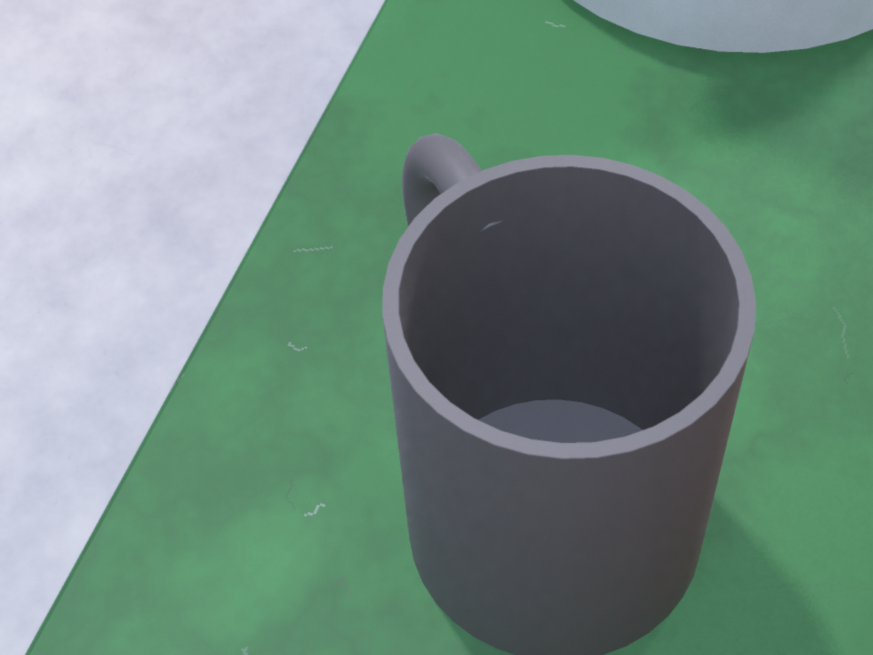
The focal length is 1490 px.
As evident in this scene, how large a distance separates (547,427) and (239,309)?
0.09 m

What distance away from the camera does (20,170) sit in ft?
5.14

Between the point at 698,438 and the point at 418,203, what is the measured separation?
0.329 ft

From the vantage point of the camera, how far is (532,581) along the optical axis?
29.6 cm

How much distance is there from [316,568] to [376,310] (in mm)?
73

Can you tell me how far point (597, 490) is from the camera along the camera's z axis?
263mm

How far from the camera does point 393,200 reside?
0.40 m

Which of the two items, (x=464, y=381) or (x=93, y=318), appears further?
(x=93, y=318)

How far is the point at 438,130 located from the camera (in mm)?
418

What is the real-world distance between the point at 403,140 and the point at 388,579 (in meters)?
0.13

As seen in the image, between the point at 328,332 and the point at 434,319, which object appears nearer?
the point at 434,319

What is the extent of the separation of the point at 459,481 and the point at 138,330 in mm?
1205

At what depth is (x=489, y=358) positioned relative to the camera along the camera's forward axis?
0.34 metres

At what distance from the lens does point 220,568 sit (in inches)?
13.53

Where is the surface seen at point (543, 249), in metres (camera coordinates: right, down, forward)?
(0.022, -0.016, 0.312)

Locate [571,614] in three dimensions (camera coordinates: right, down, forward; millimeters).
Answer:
(28, 59, 307)

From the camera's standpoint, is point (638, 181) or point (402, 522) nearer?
point (638, 181)

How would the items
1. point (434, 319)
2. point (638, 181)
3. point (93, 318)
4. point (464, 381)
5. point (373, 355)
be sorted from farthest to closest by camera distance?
point (93, 318) > point (373, 355) > point (464, 381) > point (434, 319) > point (638, 181)

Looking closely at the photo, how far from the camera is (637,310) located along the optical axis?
0.32 meters

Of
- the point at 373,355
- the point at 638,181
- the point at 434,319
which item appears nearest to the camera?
the point at 638,181

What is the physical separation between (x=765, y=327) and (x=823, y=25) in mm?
98

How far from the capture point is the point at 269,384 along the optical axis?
0.37 m

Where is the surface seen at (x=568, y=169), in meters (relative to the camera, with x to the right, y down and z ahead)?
(0.026, -0.031, 0.291)
